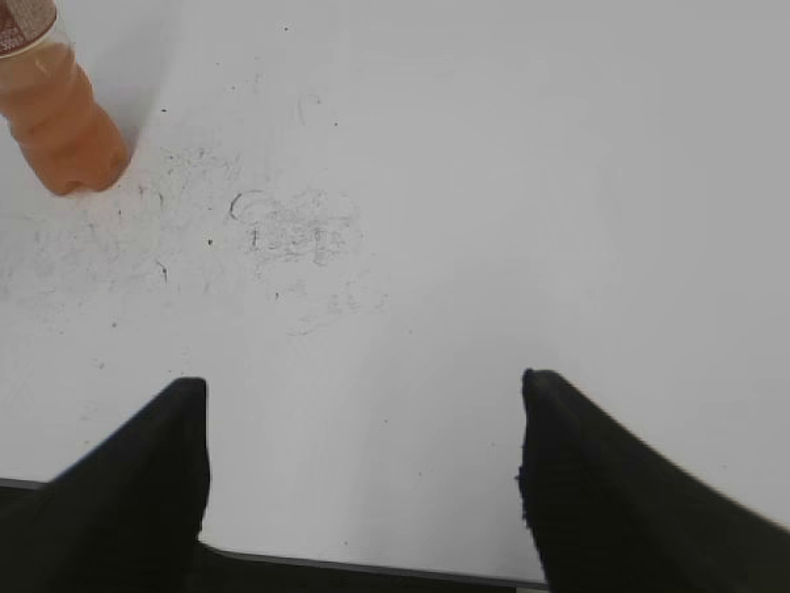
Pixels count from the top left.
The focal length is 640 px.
Exercise: find the lateral displacement from the fingertips to the bottle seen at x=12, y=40. Use cm.
Answer:
Left: 17.8 cm.
I need the approach-axis distance from the fingertips to the bottle. Use cm.
Answer:
26.4 cm.
In the image seen by the wrist camera, must the arm shift upward or downward to aim at the bottle?
Answer:
Up.
